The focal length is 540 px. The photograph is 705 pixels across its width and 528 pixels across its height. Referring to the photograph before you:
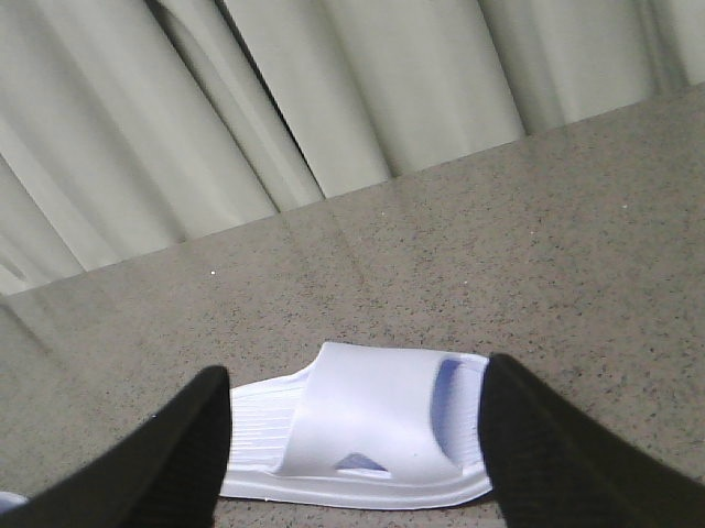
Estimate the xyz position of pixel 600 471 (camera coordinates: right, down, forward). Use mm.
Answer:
(32, 29, 71)

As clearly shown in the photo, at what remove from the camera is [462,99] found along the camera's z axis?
24.44 inches

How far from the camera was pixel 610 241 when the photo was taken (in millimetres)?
410

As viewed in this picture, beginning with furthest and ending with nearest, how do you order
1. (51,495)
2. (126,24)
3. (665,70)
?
(126,24) → (665,70) → (51,495)

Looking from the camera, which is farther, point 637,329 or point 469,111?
point 469,111

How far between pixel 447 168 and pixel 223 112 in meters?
0.29

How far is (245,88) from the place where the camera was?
658 mm

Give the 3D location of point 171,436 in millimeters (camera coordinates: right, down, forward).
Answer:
(-29, 29, 84)

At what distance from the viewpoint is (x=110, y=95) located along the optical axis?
72.5 cm

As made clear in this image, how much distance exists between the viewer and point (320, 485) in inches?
12.13

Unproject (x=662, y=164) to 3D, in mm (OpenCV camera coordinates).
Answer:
(264, -76, 469)

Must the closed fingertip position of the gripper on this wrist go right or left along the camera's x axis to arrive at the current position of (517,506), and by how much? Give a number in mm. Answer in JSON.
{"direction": "right", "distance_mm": 27}

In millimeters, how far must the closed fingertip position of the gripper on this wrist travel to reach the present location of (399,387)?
196

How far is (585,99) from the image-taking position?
1.977ft

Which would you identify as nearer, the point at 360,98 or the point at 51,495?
the point at 51,495

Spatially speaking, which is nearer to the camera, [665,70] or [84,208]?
[665,70]

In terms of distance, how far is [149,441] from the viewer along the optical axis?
0.272ft

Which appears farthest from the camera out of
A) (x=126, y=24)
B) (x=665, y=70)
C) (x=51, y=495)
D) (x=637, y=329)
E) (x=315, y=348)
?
(x=126, y=24)

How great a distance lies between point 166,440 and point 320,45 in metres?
0.60

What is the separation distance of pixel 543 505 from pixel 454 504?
0.22 m

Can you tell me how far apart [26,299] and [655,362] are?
918 millimetres

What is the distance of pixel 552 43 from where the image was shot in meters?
0.58

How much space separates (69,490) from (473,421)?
263 millimetres

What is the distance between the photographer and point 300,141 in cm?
68.6

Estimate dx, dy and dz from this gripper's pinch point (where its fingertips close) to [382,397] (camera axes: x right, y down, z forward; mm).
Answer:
(14, 49, 185)

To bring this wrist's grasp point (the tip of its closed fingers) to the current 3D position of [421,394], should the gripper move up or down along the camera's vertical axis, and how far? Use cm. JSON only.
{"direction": "down", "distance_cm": 4.7}
